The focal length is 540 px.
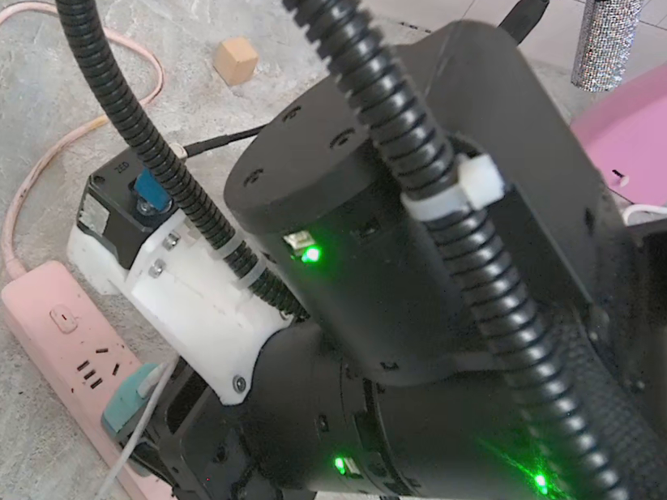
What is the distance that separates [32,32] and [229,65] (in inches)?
6.74

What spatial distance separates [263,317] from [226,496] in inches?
2.32

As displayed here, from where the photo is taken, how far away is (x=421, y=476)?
0.151 metres

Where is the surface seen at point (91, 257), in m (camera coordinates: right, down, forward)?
(-0.089, 0.003, 0.185)

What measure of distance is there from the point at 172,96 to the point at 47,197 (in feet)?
0.466

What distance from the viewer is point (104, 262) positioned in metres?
0.182

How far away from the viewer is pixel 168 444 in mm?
180

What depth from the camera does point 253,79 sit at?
0.492 metres

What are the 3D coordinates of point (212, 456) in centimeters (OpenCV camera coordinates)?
(-4.3, 6.6, 18.5)

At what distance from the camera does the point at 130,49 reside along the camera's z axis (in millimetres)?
445

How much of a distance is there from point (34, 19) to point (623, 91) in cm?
61.9

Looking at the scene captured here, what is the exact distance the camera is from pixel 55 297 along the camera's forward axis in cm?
31.8

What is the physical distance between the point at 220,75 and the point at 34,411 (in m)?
0.309

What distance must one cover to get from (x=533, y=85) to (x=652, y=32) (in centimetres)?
81.1

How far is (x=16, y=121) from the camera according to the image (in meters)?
0.363

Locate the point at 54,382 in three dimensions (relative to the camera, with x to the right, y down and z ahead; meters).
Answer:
(-0.164, 0.074, 0.298)

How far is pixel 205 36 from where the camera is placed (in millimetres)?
492

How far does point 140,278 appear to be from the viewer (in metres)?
0.173
